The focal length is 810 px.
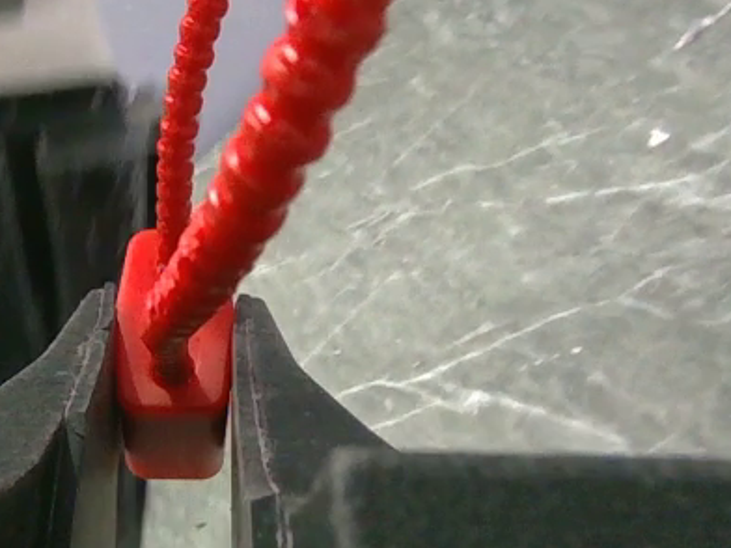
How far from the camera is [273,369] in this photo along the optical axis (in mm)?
102

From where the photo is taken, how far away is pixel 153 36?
0.693 m

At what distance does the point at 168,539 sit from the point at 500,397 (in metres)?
0.247

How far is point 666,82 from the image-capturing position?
1.679 feet

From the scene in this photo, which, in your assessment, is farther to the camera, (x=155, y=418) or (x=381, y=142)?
(x=381, y=142)

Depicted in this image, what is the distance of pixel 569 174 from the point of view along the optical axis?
51.7 cm

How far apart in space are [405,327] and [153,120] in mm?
359

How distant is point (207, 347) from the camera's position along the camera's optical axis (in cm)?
11.6

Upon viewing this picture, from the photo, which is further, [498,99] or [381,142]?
[381,142]

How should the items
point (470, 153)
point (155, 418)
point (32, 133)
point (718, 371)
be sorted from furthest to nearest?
point (470, 153)
point (718, 371)
point (32, 133)
point (155, 418)

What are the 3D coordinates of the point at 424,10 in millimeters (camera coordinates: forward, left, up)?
(681, -47, 221)

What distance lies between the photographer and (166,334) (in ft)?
0.336

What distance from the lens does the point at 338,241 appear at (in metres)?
0.601

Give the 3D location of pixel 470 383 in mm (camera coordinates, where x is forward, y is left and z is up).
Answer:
(483, -56, -61)

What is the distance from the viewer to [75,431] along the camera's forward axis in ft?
0.267

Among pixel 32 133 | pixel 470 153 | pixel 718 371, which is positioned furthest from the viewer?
pixel 470 153

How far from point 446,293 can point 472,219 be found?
54 mm

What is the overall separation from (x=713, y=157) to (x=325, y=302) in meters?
0.252

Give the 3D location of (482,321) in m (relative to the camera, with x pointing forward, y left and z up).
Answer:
(0.499, -0.065, -0.027)

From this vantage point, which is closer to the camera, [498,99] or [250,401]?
[250,401]

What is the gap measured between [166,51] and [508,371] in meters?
0.428

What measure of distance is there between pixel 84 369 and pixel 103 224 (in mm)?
81

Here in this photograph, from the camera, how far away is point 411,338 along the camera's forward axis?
522 millimetres
